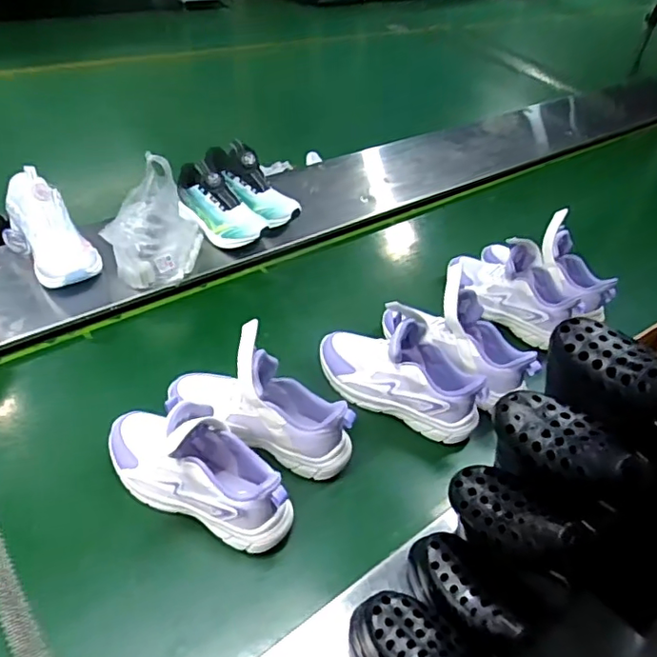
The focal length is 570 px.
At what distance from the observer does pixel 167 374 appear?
0.869 meters

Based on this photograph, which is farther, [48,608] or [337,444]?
[337,444]

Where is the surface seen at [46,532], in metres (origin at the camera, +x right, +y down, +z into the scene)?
(-0.321, 0.232, 0.644)

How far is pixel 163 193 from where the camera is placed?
998 millimetres

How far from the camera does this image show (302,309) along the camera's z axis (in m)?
1.005

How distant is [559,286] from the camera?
0.987 meters

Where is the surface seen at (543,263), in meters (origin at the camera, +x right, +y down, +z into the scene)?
(0.378, -0.115, 0.996)

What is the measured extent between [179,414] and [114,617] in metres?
0.218

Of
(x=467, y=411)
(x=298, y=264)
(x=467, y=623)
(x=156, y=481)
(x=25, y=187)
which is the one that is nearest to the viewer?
(x=467, y=623)

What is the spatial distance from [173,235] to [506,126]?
3.604ft

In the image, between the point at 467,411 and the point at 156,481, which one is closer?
the point at 156,481

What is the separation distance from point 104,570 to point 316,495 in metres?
0.264

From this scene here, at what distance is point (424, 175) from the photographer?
1.382 m

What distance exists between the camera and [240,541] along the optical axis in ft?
2.167

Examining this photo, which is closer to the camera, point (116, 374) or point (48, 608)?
point (48, 608)

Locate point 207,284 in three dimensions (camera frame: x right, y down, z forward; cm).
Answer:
(-21.8, -7.9, 101.6)

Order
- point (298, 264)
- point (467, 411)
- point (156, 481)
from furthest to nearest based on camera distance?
point (298, 264), point (467, 411), point (156, 481)

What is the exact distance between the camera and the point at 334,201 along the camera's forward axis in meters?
1.249

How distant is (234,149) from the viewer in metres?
1.034

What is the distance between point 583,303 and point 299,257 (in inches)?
19.70

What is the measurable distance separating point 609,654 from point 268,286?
0.729 metres

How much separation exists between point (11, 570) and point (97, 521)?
96 mm

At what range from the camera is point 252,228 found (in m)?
1.011
